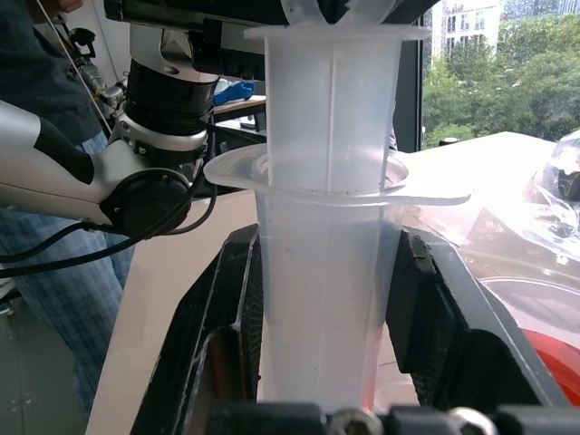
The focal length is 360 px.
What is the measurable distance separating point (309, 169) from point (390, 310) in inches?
1.59

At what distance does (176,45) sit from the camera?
201 mm

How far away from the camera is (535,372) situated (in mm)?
55

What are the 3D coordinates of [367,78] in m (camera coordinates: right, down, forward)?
(0.015, -0.025, 0.065)

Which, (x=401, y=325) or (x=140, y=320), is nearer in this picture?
(x=401, y=325)

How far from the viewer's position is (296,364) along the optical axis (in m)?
0.093

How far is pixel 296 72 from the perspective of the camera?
6.7cm

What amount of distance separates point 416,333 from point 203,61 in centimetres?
14.5

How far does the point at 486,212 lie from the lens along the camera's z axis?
1.215 feet

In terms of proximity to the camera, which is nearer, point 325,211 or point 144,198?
point 325,211

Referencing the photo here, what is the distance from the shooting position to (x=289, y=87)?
0.068 meters

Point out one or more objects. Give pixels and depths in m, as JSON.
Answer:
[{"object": "syringe", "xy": [326, 227], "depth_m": 0.075}]

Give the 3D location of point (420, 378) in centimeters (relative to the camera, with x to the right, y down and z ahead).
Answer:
(2.7, 3.2, 7.1)

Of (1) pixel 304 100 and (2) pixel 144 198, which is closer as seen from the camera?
(1) pixel 304 100

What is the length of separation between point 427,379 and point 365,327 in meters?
0.021

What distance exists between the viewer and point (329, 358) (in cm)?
9.1

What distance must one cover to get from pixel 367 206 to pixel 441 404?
3.9 cm

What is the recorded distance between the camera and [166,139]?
0.837ft
